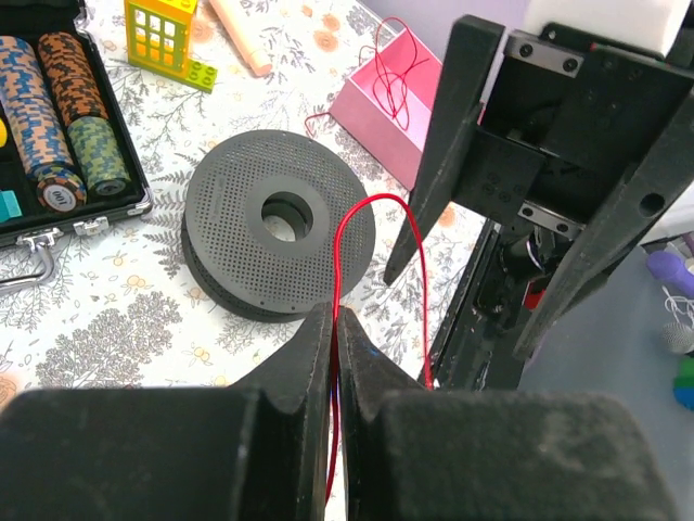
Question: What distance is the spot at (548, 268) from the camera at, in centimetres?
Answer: around 55.6 centimetres

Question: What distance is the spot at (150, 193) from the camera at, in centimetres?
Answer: around 41.6 centimetres

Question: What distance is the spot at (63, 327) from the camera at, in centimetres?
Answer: around 38.5 centimetres

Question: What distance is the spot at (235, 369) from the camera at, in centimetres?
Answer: around 43.4 centimetres

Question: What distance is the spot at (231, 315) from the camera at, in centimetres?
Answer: around 44.8 centimetres

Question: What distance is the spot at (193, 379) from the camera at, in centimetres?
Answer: around 41.6 centimetres

